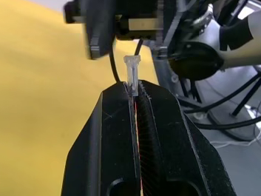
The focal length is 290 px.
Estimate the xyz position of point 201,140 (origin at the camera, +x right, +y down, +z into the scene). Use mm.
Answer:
(16, 10, 70)

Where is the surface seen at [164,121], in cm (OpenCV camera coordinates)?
(0.8, 0.5, 7.2)

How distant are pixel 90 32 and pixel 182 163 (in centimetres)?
9.6

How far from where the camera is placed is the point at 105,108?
0.256 ft

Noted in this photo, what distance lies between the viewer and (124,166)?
62mm

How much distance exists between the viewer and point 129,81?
0.094 meters

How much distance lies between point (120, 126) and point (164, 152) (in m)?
0.013

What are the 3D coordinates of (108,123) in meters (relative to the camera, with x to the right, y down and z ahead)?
(-0.006, 0.006, 0.072)

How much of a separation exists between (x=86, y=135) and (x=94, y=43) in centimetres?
7.4

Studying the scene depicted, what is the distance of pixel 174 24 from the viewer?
0.146m

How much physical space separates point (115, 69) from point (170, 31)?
230mm

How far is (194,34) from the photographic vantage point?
33.1 cm

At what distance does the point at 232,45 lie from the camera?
36.2 centimetres

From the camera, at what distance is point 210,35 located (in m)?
0.353

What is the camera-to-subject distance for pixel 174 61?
14.45 inches

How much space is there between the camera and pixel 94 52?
0.449 ft
